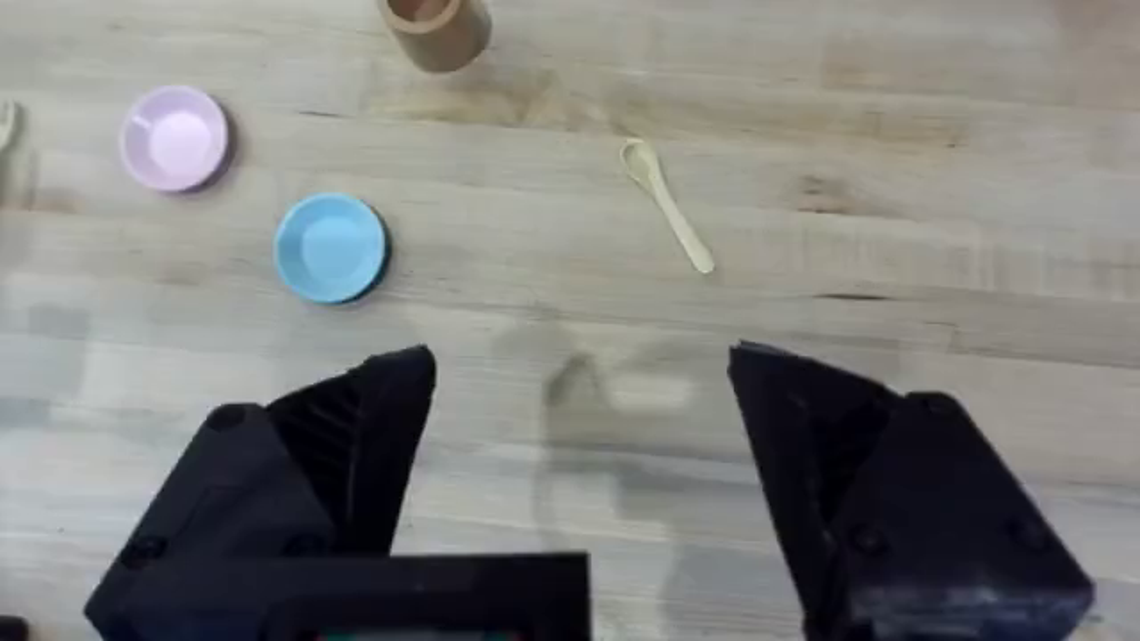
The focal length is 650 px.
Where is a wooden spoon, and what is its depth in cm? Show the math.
Location: (668, 203)
Endpoints: (628, 140), (701, 273)
Size in the image = √((701 − 628)² + (273 − 140)²) = 152 px
True size ≈ 10.9 cm
Distance = focal length × true size / size in the image = 650 × 10.9 / 152 = 46.6 cm
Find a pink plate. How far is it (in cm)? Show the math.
Location: (175, 137)
Endpoints: (153, 188), (201, 90)
Size in the image = √((201 − 153)² + (188 − 90)²) = 109 px
True size ≈ 7.9 cm
Distance = focal length × true size / size in the image = 650 × 7.9 / 109 = 47.1 cm
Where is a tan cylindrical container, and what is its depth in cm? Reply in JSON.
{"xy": [437, 29], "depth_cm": 42.7}
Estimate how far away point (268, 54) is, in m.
0.488
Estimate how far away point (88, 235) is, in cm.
47.9
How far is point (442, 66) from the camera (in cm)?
47.3
